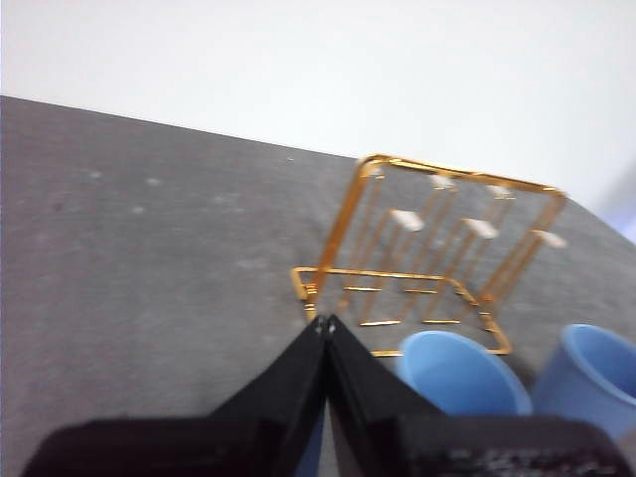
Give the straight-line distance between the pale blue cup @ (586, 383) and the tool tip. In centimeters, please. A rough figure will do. Approx. 29 cm.
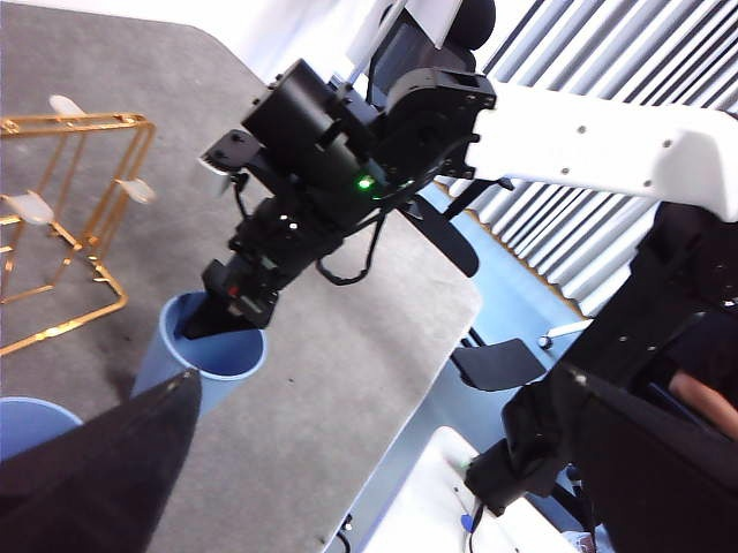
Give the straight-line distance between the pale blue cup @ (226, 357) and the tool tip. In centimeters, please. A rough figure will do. Approx. 33 cm.
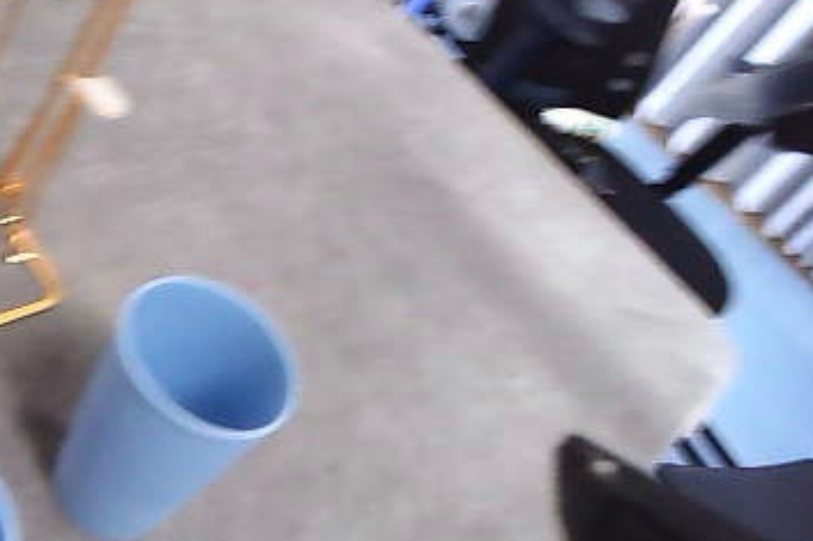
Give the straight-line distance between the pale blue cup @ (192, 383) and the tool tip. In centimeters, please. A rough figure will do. Approx. 36 cm.
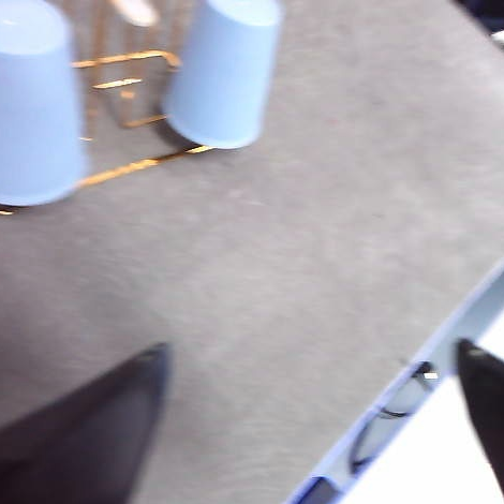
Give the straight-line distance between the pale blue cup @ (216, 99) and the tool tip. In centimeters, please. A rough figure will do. Approx. 30 cm.
